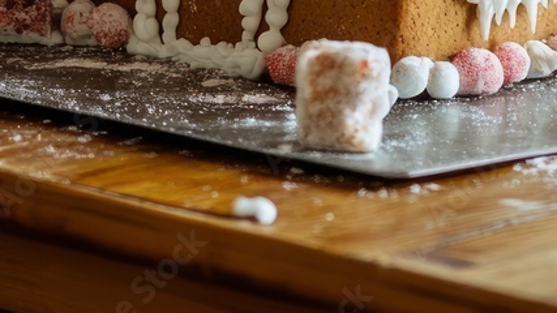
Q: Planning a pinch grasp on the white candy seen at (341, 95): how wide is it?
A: I'd say 30 mm.
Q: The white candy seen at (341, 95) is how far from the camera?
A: 1028 mm or so.
